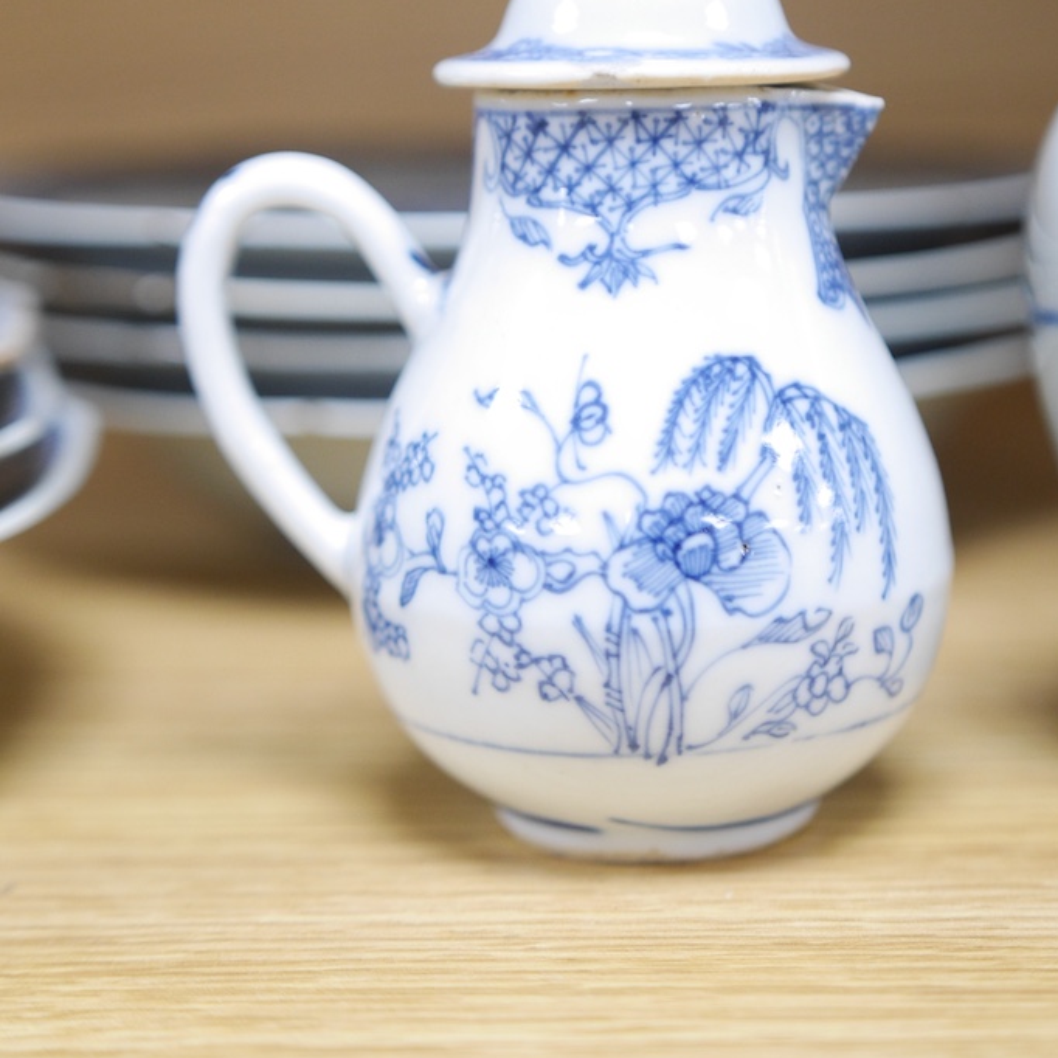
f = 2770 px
What's the as-the-crow-flies distance from the jug lid near (641, 0) to the point at (196, 458), in cm? Format: JSON
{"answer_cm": 16.4}
How far into the scene is the jug lid near (641, 0), counting from the camera, in cm? Format: JSON
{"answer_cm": 35.8}
Depth to the jug handle near (225, 352), please. [cm] Format: JSON
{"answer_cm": 39.2}
I'm checking: the blue and white porcelain jug near (625, 411) further than 20 centimetres from the camera? Format: JSON
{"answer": true}
